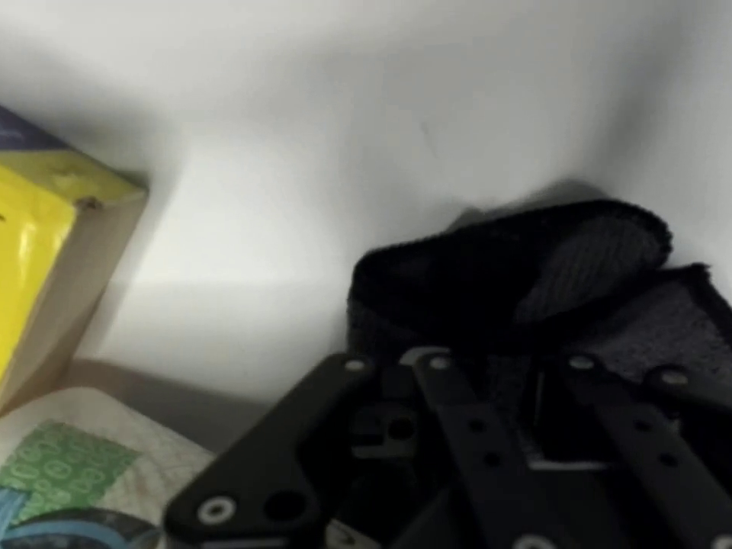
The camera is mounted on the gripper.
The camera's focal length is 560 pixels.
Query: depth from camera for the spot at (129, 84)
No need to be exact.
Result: 16 cm.
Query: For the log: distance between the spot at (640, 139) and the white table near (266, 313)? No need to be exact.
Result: 12 cm.
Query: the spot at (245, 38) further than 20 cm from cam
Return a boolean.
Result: False
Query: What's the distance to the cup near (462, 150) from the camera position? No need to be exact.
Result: No cup in view.
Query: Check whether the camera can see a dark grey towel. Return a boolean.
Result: True
